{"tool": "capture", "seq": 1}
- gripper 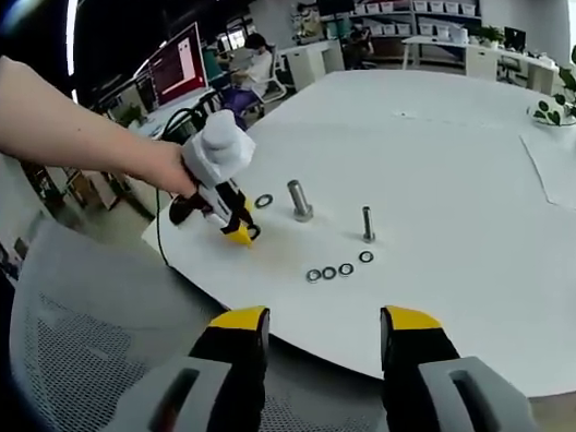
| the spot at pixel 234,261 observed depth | 358 mm. |
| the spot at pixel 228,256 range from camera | 368 mm. |
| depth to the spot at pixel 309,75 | 3194 mm. |
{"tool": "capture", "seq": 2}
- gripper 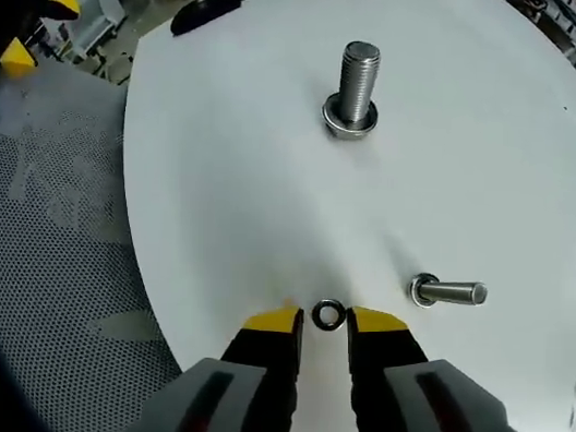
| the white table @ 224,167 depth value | 159 mm. |
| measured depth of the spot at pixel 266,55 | 188 mm. |
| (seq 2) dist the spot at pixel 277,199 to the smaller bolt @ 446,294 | 112 mm. |
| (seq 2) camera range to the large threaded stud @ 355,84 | 108 mm. |
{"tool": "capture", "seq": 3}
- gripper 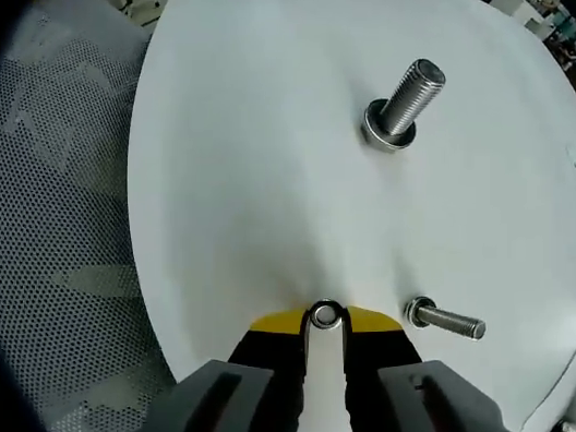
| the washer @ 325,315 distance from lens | 125 mm. |
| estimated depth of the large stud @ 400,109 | 108 mm. |
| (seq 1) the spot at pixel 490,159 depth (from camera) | 321 mm. |
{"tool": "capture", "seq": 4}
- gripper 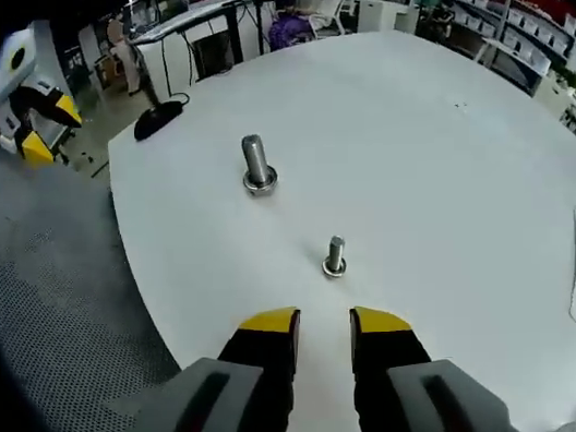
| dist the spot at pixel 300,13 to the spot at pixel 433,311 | 2390 mm. |
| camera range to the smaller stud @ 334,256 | 174 mm. |
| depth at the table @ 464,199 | 225 mm. |
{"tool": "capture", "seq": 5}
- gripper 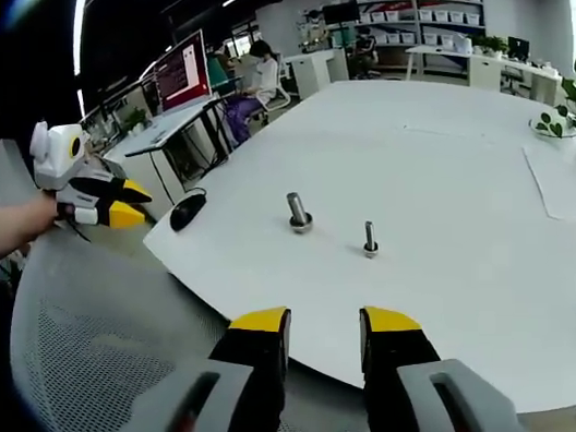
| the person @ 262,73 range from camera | 2110 mm. |
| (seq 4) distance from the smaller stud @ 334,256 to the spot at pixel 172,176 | 250 mm. |
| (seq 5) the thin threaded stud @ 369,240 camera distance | 282 mm. |
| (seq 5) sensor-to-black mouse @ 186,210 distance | 513 mm. |
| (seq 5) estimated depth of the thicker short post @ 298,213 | 353 mm. |
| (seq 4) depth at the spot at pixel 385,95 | 360 mm. |
